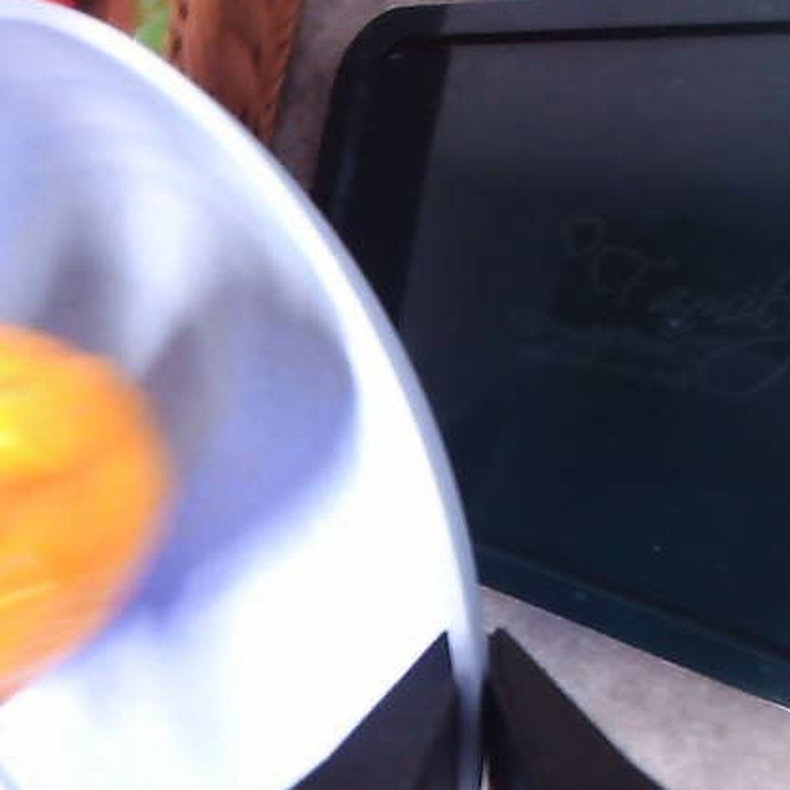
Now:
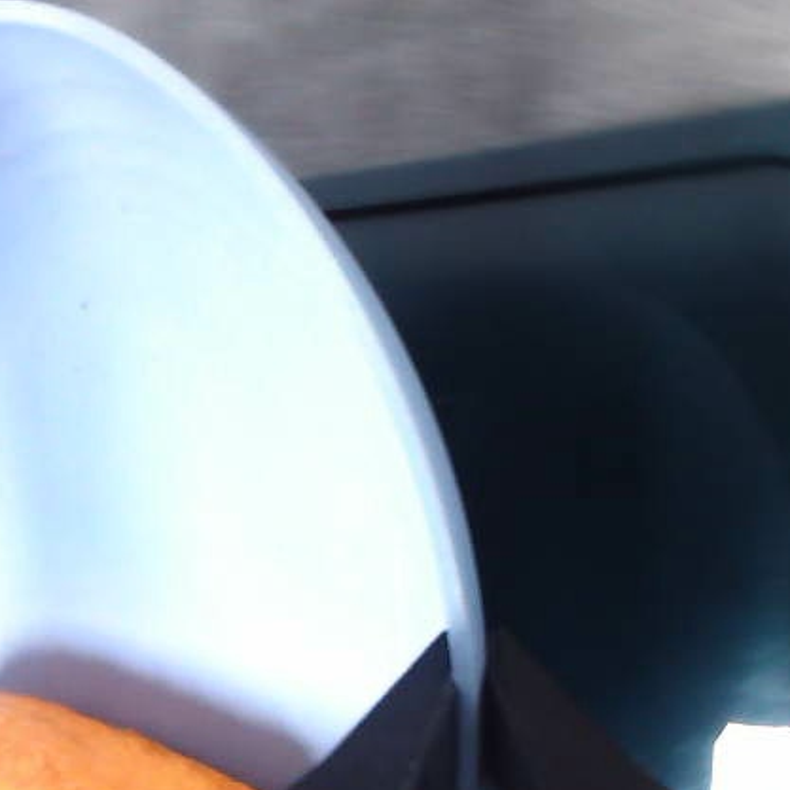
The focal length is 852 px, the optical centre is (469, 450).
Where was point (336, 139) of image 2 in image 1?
out of view
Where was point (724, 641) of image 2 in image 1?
out of view
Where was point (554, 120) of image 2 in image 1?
out of view
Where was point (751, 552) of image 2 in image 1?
out of view
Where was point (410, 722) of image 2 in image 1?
on the gripper
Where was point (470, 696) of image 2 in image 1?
on the gripper
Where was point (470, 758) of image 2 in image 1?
on the gripper
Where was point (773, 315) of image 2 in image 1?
out of view
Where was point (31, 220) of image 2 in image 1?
out of view
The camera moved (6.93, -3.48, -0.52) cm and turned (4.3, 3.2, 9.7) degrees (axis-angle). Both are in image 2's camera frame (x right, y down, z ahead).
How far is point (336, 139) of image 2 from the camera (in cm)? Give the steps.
In image 1: out of view, so can't triangulate
Depth ≈ 23.6 cm
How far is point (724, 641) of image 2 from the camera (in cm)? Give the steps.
In image 1: out of view, so can't triangulate
Depth ≈ 16.9 cm
